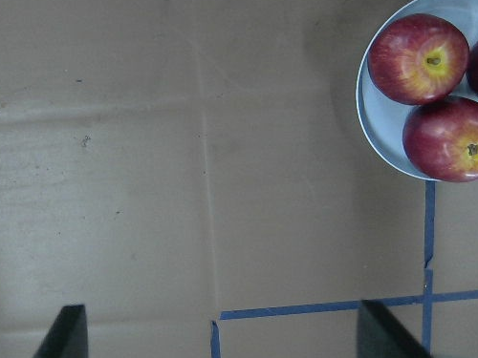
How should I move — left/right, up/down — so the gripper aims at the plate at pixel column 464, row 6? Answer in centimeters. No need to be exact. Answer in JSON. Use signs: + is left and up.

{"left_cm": -25, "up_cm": 17}

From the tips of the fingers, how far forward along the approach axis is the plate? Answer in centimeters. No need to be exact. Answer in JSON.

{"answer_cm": 28}

